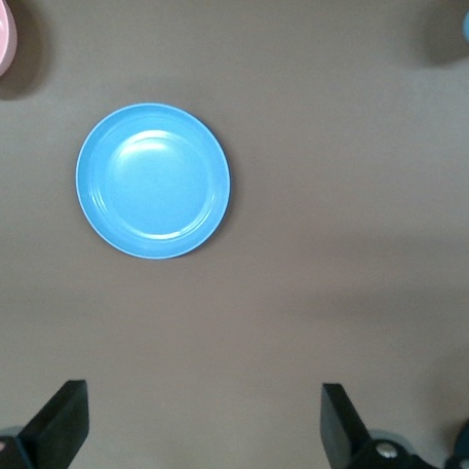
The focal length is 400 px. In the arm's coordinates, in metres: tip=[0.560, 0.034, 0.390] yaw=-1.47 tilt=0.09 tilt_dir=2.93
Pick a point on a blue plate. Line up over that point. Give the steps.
Blue plate: at (153, 180)
Where the gripper would land: (231, 234)
Gap right in the image: about -0.103 m
Gap up in the image: about 0.075 m
Image right, in the arm's axes = (cos(yaw), sin(yaw)) = (cos(-1.47), sin(-1.47)) = (0.101, -0.995)
Image up, in the arm's axes = (-sin(yaw), cos(yaw)) = (0.995, 0.101)
Move = gap right * image right + gap up * image up = -0.103 * (0.101, -0.995) + 0.075 * (0.995, 0.101) = (0.064, 0.110) m
Goal = tip + move = (0.560, 0.034) + (0.064, 0.110) = (0.624, 0.144) m
Length of the move = sqrt(0.064^2 + 0.110^2) = 0.127 m
Lined up already (within 0.02 m)? 0.127 >= 0.02, so no
